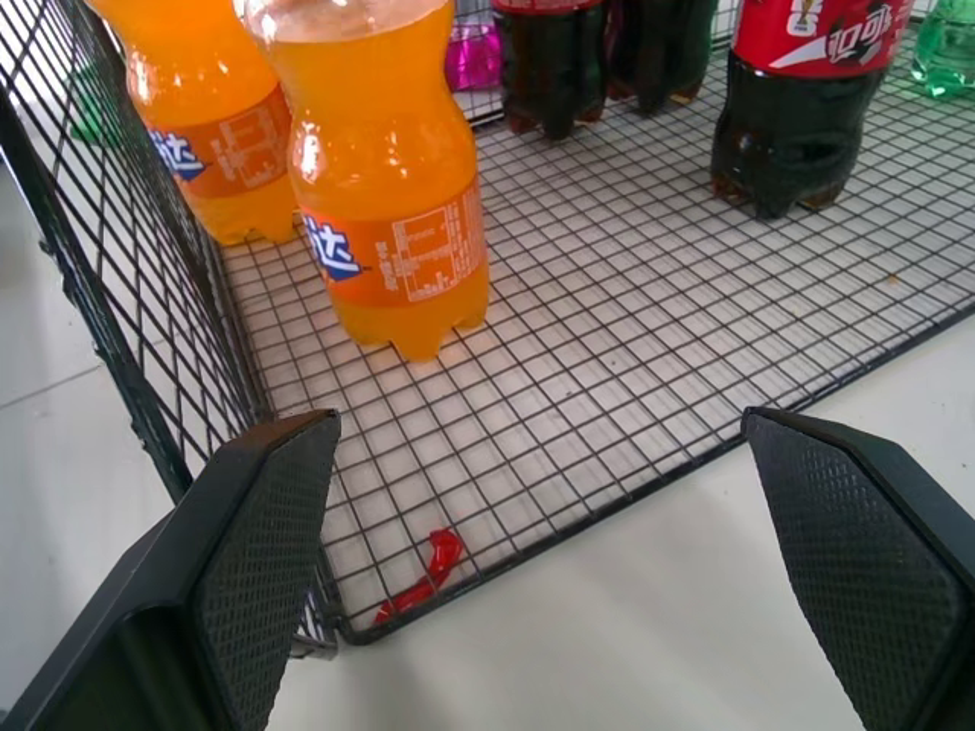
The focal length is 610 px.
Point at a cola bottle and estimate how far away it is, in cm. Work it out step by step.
Position in the image: (811, 60)
Edges: (729, 84), (864, 116)
Apparent span = sqrt((864 - 729)^2 + (116 - 84)^2) = 139 px
True span: about 5.4 cm
Distance from the camera = focal length * true span / apparent span = 610 * 5.4 / 139 = 23.7 cm
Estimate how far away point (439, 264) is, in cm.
20.2
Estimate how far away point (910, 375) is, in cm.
20.2
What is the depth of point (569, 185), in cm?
30.9
